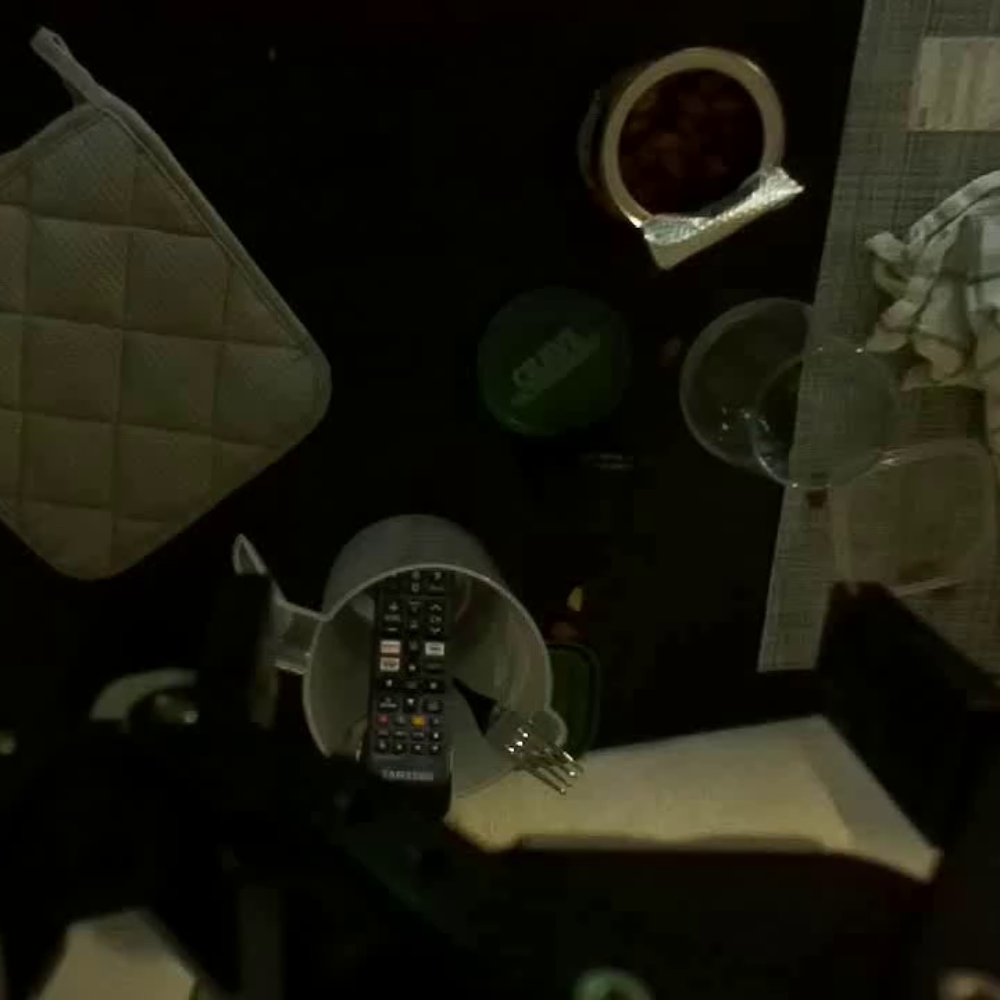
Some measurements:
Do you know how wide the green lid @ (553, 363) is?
8.8 cm.
